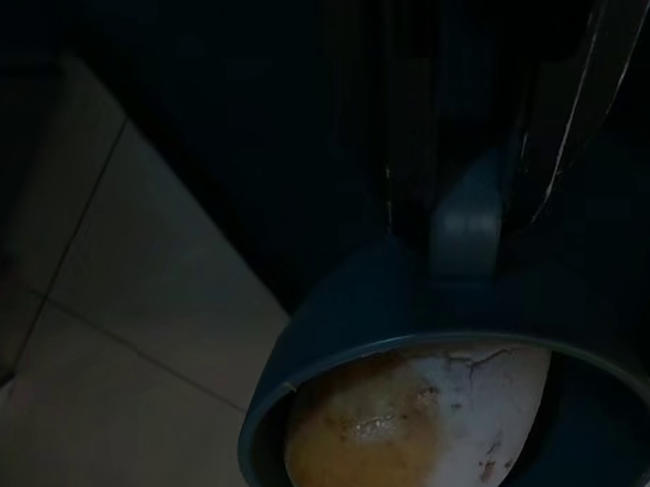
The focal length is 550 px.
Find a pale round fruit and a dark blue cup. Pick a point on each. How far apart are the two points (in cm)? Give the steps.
Pale round fruit: at (413, 437), depth ≈ 10.5 cm
Dark blue cup: at (596, 437), depth ≈ 13.1 cm
Difference across the image ≈ 4.4 cm
Depth difference = 13.1 - 10.5 = 2.6 cm
Distance = √(difference across the image² + depth difference²) = √(4.4² + 2.6²) = 5.1 cm
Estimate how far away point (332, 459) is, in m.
0.109
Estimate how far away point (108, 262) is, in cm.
85.9
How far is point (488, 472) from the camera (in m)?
0.116
